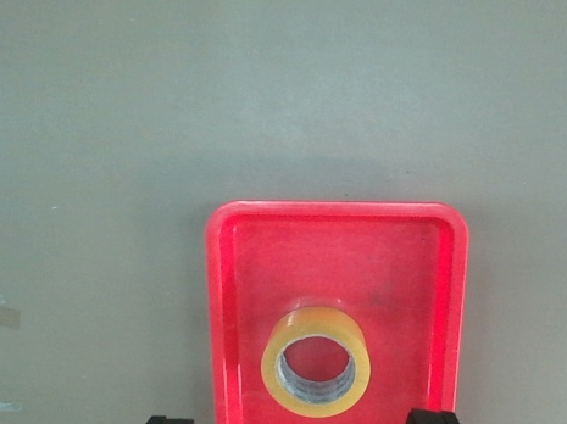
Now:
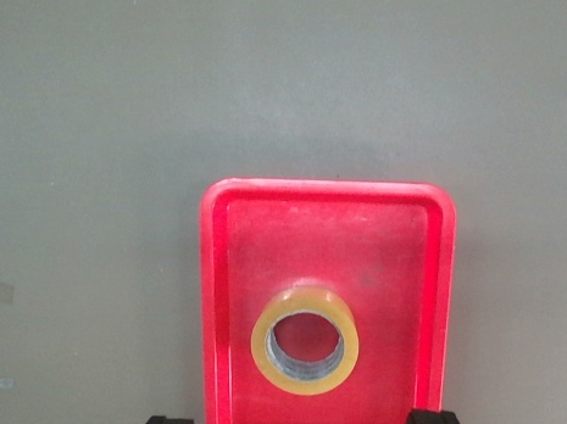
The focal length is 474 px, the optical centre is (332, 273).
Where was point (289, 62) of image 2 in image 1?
[294, 79]
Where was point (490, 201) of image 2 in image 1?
[503, 218]
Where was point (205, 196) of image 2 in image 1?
[211, 220]
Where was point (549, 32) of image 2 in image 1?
[564, 43]
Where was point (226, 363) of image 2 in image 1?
[235, 385]
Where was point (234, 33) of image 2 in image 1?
[237, 50]
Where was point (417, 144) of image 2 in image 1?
[427, 161]
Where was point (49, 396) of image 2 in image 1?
[58, 419]
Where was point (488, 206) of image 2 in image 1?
[500, 223]
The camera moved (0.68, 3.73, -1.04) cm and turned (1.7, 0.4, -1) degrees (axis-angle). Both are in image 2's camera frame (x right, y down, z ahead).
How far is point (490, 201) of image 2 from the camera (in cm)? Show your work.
In image 1: (503, 218)
Lens distortion: small
Without the rotation = (503, 218) rotated by (-1.7, -0.4, 1) degrees = (500, 235)
Parallax in y = 235 - 201 = 34 px
Pixels from centre = 235 - 273 = -38 px
Depth = (focal length * move down - pixels from centre * move ahead) / parallax = (474 * 3.73 - (-38) * (-1.04)) / 34 = (1768.02 - 39.52) / 34 = 1728.5 / 34 = 50.8 cm
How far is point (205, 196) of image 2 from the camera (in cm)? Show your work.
In image 1: (211, 220)
Lens distortion: small
Without the rotation = (211, 220) rotated by (-1.7, -0.4, 1) degrees = (209, 232)
Parallax in y = 232 - 196 = 36 px
Pixels from centre = 232 - 273 = -41 px
Depth = (focal length * move down - pixels from centre * move ahead) / parallax = (474 * 3.73 - (-41) * (-1.04)) / 36 = (1768.02 - 42.64) / 36 = 1725.38 / 36 = 47.9 cm
